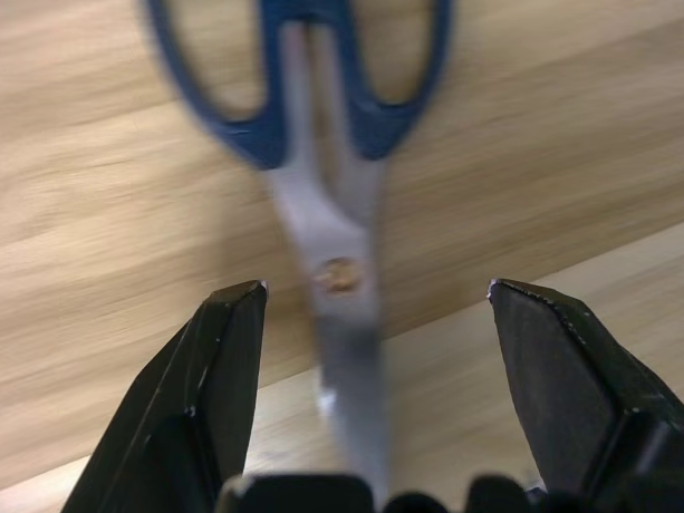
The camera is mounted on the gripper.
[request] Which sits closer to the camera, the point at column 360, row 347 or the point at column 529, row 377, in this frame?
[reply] the point at column 529, row 377
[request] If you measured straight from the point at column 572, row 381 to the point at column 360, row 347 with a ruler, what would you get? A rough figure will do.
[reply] 56mm
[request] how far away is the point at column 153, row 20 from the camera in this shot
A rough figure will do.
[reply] 108mm
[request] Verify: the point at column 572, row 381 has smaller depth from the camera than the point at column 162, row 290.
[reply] yes
